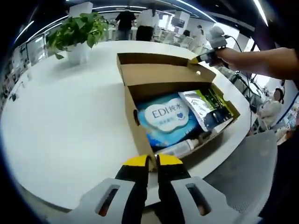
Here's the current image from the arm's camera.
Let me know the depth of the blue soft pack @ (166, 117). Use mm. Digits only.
220
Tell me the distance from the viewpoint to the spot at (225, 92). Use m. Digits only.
0.495
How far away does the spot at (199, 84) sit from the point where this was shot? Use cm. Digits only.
27.2
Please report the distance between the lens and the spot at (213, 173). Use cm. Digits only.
18.2
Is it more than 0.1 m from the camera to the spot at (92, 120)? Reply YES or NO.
YES
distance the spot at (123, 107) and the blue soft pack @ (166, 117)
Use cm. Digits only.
12.1
